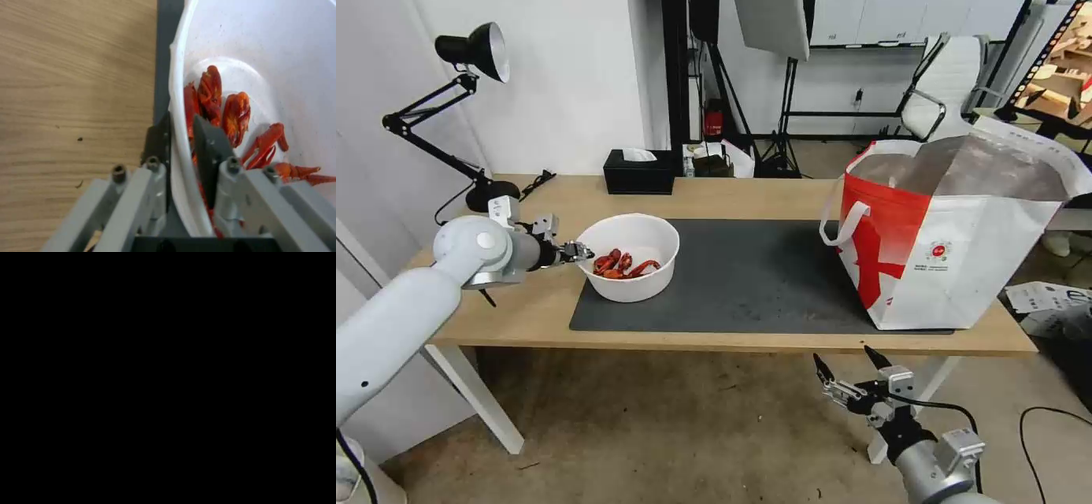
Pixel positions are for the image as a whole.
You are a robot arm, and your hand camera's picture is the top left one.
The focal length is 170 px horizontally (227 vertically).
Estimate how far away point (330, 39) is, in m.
0.159
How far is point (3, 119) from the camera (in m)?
0.136
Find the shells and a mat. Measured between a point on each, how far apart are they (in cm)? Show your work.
Shells: pixel (237, 117), depth ≈ 17.4 cm
Mat: pixel (164, 53), depth ≈ 20.1 cm
Offset in the image plane ≈ 9.5 cm
Depth offset = 20.1 - 17.4 = 2.7 cm
Straight-line distance = sqrt(offset in the image plane^2 + depth offset^2) = sqrt(9.5^2 + 2.7^2) = 9.9 cm
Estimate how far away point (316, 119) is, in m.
0.182
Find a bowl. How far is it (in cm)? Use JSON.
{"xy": [266, 53], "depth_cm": 18.9}
